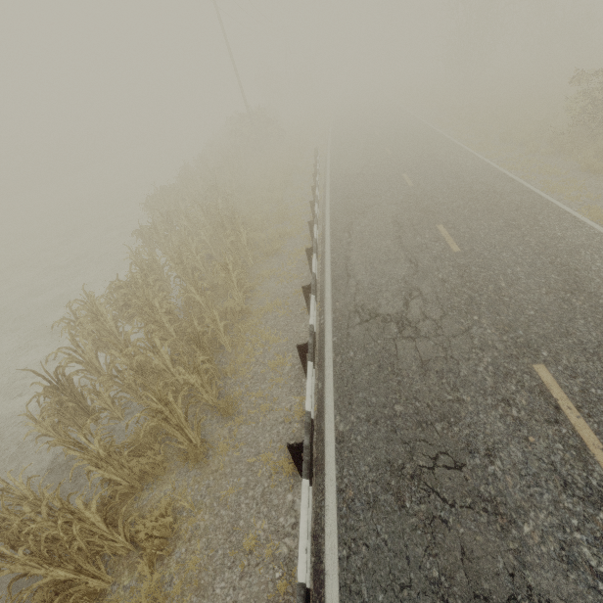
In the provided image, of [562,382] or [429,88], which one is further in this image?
[429,88]

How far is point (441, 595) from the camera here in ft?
11.6

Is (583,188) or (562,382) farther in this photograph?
(583,188)

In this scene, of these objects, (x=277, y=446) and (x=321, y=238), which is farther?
(x=321, y=238)

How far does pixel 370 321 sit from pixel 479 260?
3.46m

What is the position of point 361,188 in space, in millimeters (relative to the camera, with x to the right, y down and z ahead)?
(2800, -5265, 14540)

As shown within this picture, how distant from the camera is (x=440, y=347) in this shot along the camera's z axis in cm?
621

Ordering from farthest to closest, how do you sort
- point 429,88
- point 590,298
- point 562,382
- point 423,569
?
1. point 429,88
2. point 590,298
3. point 562,382
4. point 423,569

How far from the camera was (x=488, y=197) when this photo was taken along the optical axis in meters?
11.0

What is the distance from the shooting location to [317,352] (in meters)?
7.12

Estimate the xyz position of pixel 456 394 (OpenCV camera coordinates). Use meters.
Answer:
(2.62, 1.58, 5.33)

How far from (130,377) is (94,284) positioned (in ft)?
32.0

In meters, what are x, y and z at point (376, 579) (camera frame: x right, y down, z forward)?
(0.89, 3.31, 3.77)

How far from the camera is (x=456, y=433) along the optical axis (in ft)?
15.9

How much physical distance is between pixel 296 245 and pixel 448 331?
684 cm

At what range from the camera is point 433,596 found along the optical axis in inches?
139

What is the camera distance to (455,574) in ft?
11.9

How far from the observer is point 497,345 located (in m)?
5.94

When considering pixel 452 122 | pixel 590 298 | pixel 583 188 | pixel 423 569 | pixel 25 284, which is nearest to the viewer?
pixel 423 569
